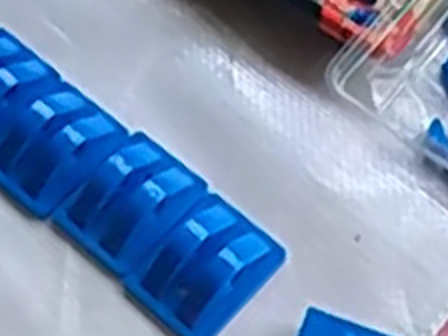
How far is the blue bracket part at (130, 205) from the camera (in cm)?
38.8
